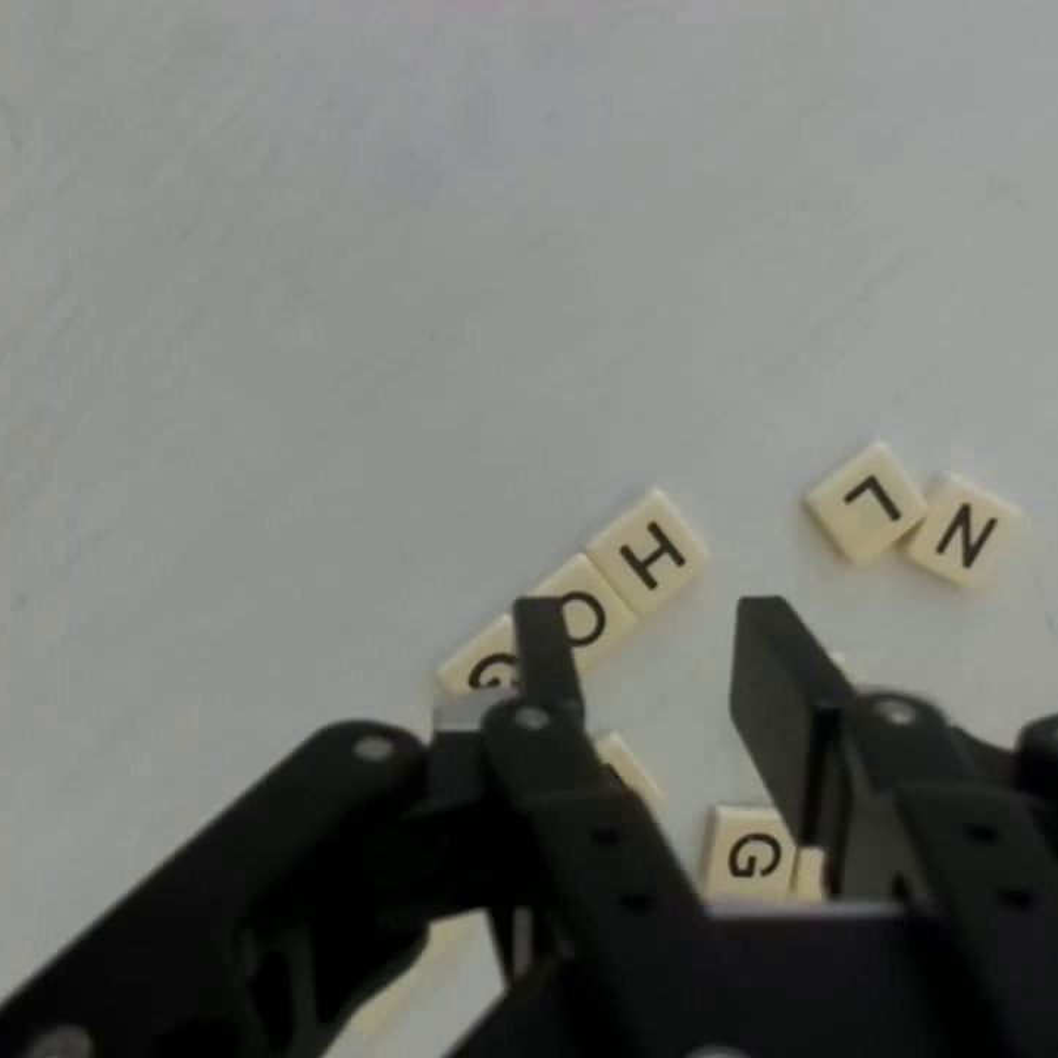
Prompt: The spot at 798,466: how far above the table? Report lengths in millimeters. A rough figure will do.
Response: 0

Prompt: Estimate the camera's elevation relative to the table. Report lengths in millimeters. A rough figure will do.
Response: 196

